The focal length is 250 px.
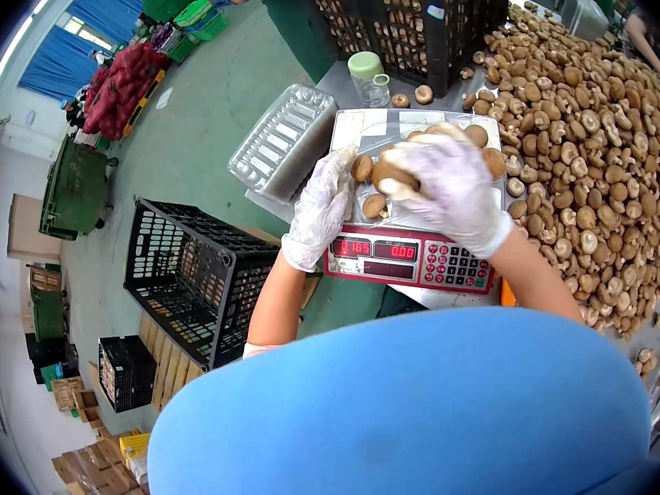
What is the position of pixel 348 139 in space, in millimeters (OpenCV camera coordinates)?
(32, -185, 407)

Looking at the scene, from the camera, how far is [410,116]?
0.375 metres

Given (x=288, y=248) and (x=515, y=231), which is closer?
(x=515, y=231)

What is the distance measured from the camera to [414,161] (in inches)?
8.98

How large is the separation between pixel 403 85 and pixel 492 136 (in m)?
0.284

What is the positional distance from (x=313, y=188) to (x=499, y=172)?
26.6 cm

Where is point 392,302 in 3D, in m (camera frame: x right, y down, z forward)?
(0.138, 0.122, 0.542)

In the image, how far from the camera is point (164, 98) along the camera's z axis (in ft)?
6.869

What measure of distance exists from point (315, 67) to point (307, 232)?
2.212 ft

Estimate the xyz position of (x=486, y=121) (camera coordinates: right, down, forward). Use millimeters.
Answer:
(265, -215, 332)

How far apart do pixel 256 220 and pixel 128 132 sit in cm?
268.5

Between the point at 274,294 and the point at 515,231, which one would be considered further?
the point at 274,294

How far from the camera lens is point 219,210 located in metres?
1.563

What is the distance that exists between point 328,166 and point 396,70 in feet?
1.297

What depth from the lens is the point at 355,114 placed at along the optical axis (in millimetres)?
409

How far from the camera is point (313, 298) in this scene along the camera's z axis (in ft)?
4.239

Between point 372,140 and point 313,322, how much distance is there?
109.7 centimetres

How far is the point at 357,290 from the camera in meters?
1.268

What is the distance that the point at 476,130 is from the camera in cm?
30.4

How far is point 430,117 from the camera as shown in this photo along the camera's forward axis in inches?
14.40
